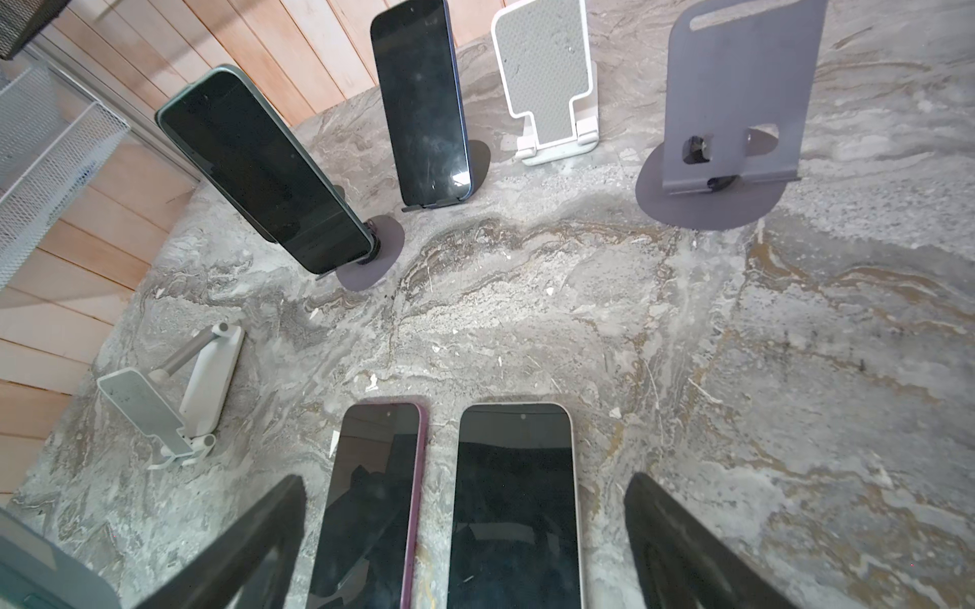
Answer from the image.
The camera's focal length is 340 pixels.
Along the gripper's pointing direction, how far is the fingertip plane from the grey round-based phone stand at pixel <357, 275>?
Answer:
Still 256 millimetres.
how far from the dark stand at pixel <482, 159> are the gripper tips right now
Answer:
I'd put it at 304 millimetres.
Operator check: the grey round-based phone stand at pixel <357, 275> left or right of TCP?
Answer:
Hmm, left.
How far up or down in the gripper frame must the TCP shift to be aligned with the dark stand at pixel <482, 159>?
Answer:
In gripper coordinates, the vertical correction needed to align with the dark stand at pixel <482, 159> is 51 millimetres up.
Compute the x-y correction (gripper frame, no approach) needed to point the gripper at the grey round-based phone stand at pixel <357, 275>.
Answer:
It's 104 millimetres to the left and 48 millimetres down in the gripper's frame.
